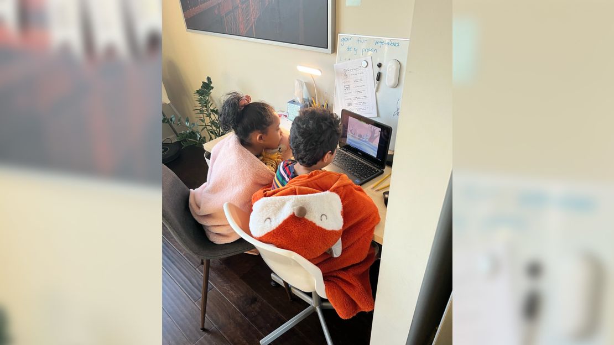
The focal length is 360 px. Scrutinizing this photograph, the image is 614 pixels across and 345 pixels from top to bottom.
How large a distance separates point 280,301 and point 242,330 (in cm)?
24

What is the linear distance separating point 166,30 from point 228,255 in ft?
6.58

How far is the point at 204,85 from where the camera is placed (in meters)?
2.51

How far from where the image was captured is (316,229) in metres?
1.11

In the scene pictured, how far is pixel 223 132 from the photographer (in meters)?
2.54

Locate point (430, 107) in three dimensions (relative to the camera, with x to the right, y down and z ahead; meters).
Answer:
(0.19, -0.10, 0.55)

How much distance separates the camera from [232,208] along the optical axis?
48.1 inches

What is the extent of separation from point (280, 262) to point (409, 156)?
0.70 m

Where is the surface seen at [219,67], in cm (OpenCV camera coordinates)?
(-62, -75, 253)

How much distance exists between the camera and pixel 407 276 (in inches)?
30.4

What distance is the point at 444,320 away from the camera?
81 centimetres

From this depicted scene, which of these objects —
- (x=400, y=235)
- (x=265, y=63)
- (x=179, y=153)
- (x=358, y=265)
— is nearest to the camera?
(x=400, y=235)

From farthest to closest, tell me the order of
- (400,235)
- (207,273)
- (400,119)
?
(207,273), (400,235), (400,119)

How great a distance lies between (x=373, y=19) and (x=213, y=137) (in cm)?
175

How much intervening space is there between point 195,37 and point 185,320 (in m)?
1.89

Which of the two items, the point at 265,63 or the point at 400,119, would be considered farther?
the point at 265,63

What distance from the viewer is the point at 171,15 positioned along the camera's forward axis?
8.51ft

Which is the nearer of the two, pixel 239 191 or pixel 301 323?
pixel 239 191

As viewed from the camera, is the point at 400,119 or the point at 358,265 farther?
the point at 358,265

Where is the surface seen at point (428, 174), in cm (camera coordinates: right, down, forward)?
(21, 0, 61)

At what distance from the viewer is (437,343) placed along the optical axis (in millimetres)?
874

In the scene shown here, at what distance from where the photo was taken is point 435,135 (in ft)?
1.84

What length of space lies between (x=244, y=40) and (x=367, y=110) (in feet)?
3.07
